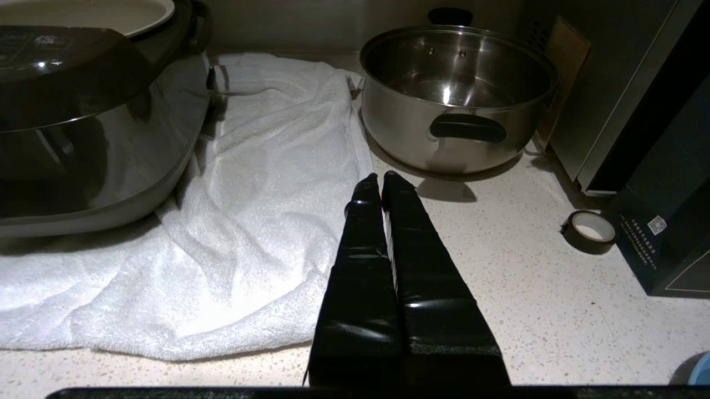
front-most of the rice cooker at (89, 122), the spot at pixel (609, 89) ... the rice cooker at (89, 122)
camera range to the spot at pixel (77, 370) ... 29 centimetres
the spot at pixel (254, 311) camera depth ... 31 centimetres
